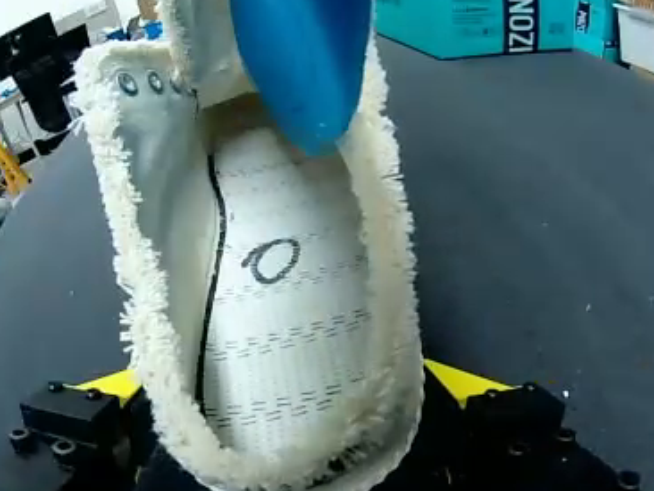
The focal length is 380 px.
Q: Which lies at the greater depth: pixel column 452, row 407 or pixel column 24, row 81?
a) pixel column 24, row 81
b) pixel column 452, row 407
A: a
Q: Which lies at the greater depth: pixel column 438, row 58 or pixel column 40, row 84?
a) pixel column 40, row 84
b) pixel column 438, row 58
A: a
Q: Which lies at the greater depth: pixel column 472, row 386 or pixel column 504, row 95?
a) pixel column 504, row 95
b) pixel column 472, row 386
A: a
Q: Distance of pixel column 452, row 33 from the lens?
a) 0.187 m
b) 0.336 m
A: b
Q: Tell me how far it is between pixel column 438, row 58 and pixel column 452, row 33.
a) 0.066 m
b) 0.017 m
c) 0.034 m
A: c
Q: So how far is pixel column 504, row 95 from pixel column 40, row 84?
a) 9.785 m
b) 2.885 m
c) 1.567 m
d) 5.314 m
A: b
